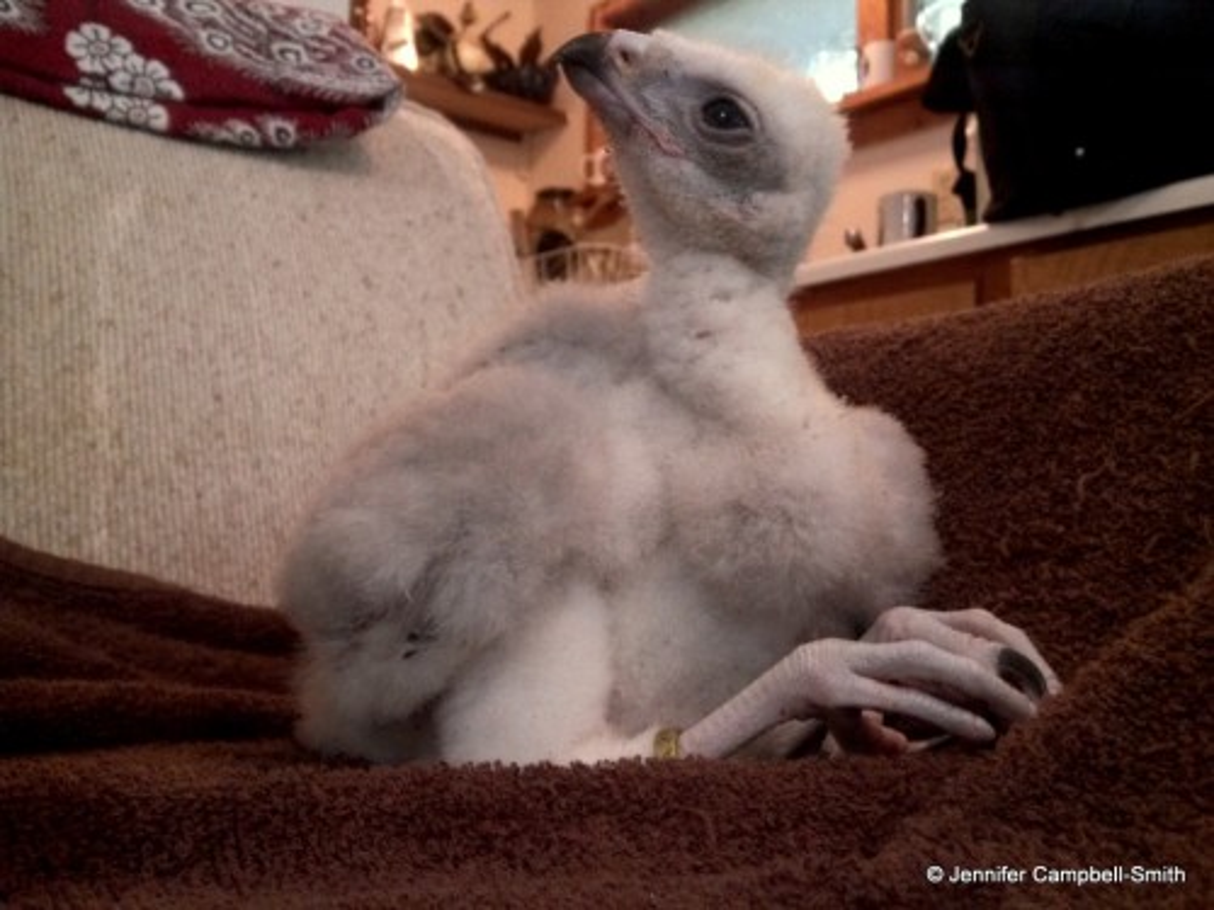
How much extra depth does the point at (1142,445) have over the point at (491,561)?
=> Estimated 8.4 cm.
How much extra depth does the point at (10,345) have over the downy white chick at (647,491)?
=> Estimated 18.9 cm.
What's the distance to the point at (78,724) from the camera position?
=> Estimated at 51.6 cm.
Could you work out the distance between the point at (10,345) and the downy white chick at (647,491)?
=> Somewhere around 31.1 cm.
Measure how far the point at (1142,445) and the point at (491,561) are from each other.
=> 21.3 cm
